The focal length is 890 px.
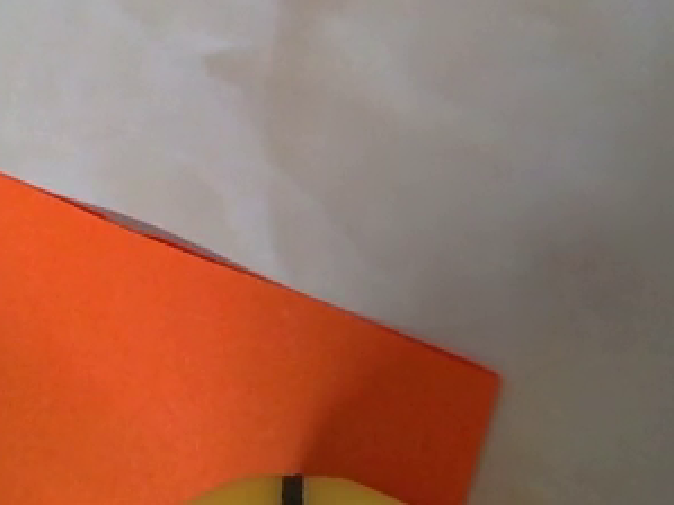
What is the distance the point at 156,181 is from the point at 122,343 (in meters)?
0.019

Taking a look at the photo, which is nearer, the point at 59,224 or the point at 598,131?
the point at 598,131

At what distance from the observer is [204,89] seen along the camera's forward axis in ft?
0.313

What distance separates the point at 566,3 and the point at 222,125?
38 millimetres

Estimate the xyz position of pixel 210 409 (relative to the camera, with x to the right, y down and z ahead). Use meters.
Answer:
(-0.014, 0.017, 0.099)

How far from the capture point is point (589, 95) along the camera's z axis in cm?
8.1

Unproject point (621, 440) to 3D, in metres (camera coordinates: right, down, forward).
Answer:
(0.026, 0.017, 0.084)

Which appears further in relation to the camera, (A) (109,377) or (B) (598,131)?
(A) (109,377)

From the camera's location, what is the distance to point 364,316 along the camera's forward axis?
92 mm

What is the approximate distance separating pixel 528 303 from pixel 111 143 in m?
0.050

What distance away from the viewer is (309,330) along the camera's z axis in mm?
93

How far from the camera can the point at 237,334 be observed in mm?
96

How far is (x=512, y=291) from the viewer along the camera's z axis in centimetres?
8.6

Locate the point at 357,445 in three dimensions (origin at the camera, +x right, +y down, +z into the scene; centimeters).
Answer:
(0.2, 2.0, 9.3)

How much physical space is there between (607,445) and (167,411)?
0.154ft

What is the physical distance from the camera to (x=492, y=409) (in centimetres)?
8.8

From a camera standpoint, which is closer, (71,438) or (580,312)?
(580,312)

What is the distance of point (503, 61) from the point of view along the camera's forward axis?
83 millimetres

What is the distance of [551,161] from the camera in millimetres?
83

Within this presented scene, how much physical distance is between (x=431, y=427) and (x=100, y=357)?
0.040 metres
